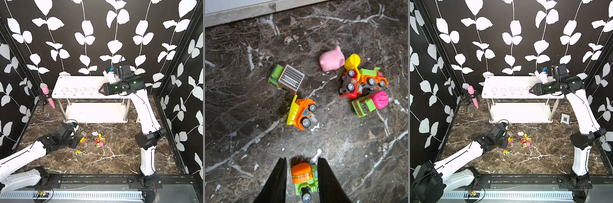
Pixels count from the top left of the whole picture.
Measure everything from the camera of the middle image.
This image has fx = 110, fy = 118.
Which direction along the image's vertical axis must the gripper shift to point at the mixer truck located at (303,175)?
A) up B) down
B
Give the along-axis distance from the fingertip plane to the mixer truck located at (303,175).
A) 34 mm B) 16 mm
A
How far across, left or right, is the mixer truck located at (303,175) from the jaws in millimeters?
Right 2 mm
